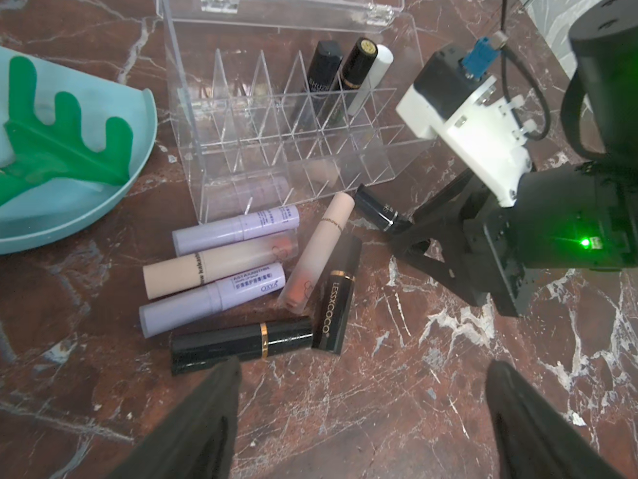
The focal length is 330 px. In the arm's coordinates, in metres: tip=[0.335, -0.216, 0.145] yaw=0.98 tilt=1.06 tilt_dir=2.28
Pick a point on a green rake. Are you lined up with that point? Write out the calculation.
Green rake: at (62, 140)
Spot straight below the gripper: (266, 390)
Gap right in the picture ≈ -0.141 m
Gap up in the picture ≈ 0.120 m
Picture right, in the arm's axes = (cos(yaw), sin(yaw)) = (cos(0.98), sin(0.98)) = (0.557, 0.830)
Picture up, in the arm's axes = (-sin(yaw), cos(yaw)) = (-0.830, 0.557)
Move = gap right × picture right + gap up × picture up = -0.141 × (0.557, 0.830) + 0.120 × (-0.830, 0.557) = (-0.178, -0.050) m
Goal = tip + move = (0.335, -0.216) + (-0.178, -0.050) = (0.157, -0.266) m
Length of the move = √((-0.178)² + (-0.050)²) = 0.185 m
Lined up (within 0.02 m)? 0.185 ≥ 0.02, so no
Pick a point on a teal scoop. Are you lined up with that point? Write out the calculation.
Teal scoop: at (47, 205)
Spot straight below the gripper: (266, 390)
Gap right in the picture ≈ -0.137 m
Gap up in the picture ≈ 0.086 m
Picture right, in the arm's axes = (cos(yaw), sin(yaw)) = (cos(0.98), sin(0.98)) = (0.557, 0.830)
Picture up, in the arm's axes = (-sin(yaw), cos(yaw)) = (-0.830, 0.557)
Move = gap right × picture right + gap up × picture up = -0.137 × (0.557, 0.830) + 0.086 × (-0.830, 0.557) = (-0.148, -0.066) m
Goal = tip + move = (0.335, -0.216) + (-0.148, -0.066) = (0.187, -0.282) m
Length of the move = √((-0.148)² + (-0.066)²) = 0.162 m
Lined up (within 0.02 m)? 0.162 ≥ 0.02, so no
